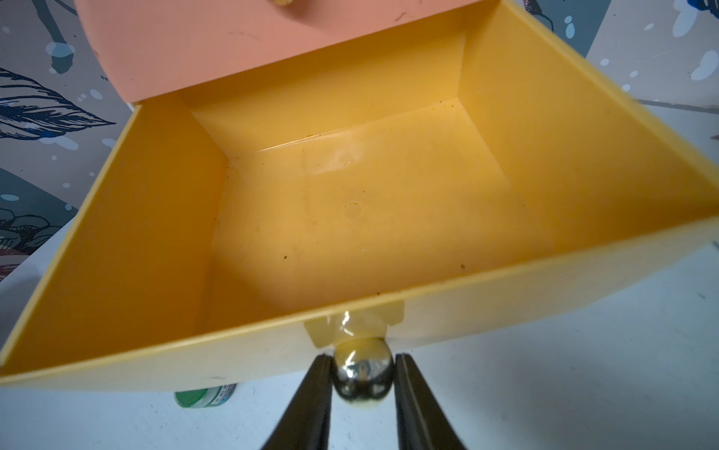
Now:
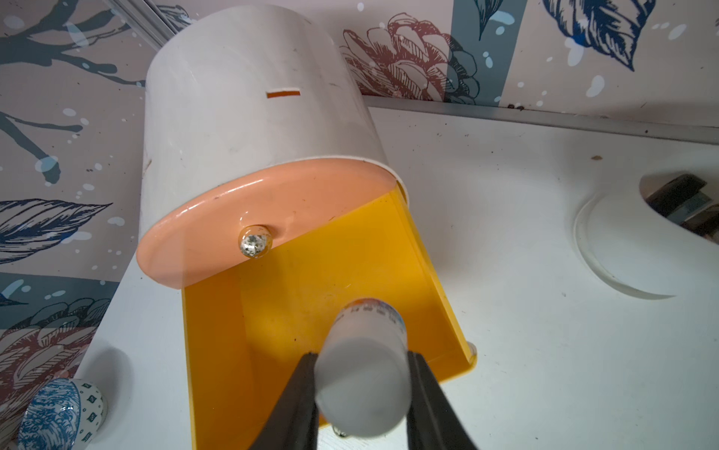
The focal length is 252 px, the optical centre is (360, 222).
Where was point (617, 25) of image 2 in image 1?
out of view
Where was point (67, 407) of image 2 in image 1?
out of view
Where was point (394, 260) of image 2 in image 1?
[462, 170]
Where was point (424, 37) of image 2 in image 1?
out of view
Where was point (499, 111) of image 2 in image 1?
hidden
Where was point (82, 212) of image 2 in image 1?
[77, 118]
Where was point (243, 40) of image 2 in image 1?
out of view
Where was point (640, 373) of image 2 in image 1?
out of view
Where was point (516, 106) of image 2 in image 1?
hidden
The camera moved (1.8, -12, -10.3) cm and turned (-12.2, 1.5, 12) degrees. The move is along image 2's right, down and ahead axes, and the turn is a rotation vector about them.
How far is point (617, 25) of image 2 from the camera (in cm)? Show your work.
Match in image 1: out of view, so can't triangulate
Estimated depth ≈ 29.1 cm
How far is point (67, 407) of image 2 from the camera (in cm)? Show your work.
Match in image 1: out of view, so can't triangulate
Estimated depth ≈ 35.7 cm
